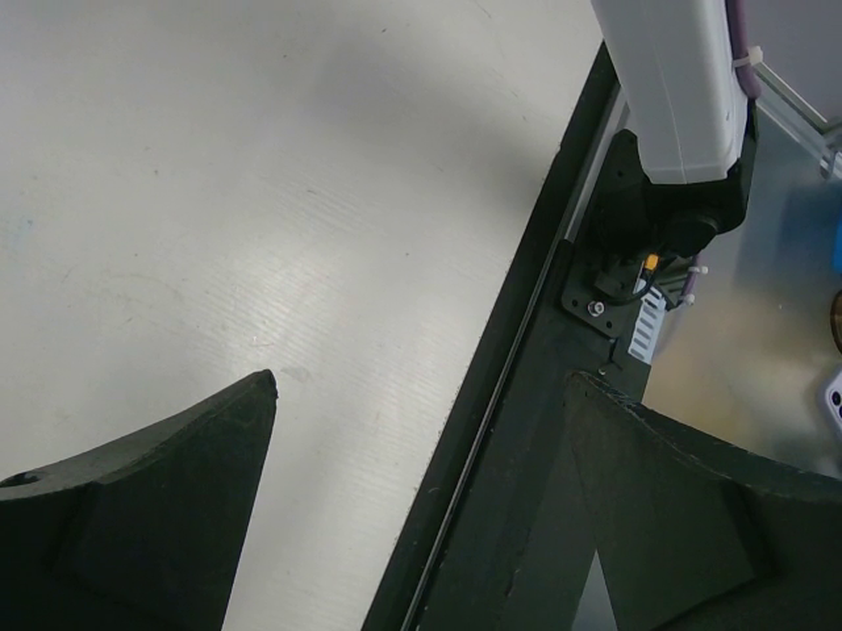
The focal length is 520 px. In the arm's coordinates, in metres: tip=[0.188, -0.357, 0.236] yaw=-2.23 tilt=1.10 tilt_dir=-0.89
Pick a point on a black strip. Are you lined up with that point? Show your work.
Black strip: at (428, 512)
Spot straight below the gripper: (292, 398)
Gap right in the picture ≈ 0.102 m
Gap up in the picture ≈ -0.081 m
Picture right, in the arm's axes = (cos(yaw), sin(yaw)) = (cos(-2.23), sin(-2.23)) = (-0.612, -0.790)
Picture up, in the arm's axes = (-sin(yaw), cos(yaw)) = (0.790, -0.612)
Move = gap right * picture right + gap up * picture up = 0.102 * (-0.612, -0.790) + (-0.081) * (0.790, -0.612) = (-0.126, -0.031) m
Target = tip + move = (0.188, -0.357) + (-0.126, -0.031) = (0.062, -0.388) m
Distance to move = sqrt((-0.126)^2 + (-0.031)^2) = 0.130 m
Lined up (within 0.02 m)? 0.130 >= 0.02, so no
